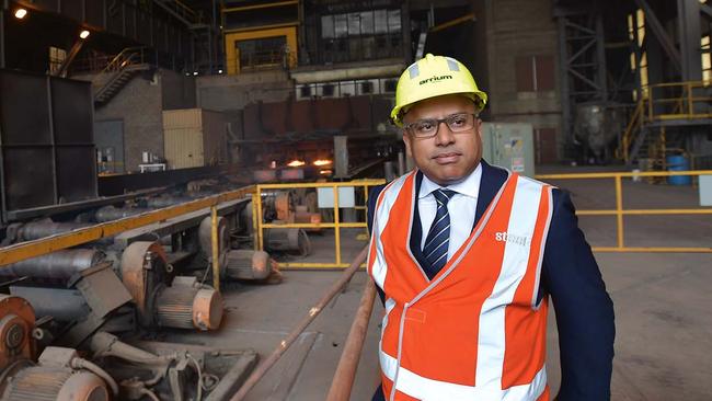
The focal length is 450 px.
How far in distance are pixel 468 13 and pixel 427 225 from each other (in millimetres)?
31490

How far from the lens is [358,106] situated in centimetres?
1495

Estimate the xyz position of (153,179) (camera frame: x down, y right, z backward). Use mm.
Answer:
(-493, -4662, -10273)

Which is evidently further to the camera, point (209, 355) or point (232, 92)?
point (232, 92)

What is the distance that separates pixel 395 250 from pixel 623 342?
3488mm

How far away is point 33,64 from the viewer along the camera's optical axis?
78.1ft

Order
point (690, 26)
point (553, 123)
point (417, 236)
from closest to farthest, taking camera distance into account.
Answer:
point (417, 236)
point (690, 26)
point (553, 123)

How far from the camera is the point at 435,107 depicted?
152cm

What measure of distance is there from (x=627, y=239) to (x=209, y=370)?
7154 mm

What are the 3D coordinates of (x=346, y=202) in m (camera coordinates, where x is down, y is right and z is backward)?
(0.03, -0.15, -7.01)

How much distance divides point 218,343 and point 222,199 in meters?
2.04

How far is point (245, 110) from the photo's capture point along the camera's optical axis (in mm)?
15406

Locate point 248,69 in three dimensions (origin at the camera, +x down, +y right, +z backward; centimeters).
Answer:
(-800, -659, -2720)

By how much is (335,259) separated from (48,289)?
13.4 ft

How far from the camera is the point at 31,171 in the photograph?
7297 millimetres

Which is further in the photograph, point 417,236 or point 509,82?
point 509,82

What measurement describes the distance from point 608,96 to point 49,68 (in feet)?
101

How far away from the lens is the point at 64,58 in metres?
25.9

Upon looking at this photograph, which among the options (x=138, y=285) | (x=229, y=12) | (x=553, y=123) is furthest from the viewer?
(x=229, y=12)

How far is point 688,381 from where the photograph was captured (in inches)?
128

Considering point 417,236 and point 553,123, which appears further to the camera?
point 553,123

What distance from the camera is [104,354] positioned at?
3.54m

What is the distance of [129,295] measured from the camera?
3.82 meters
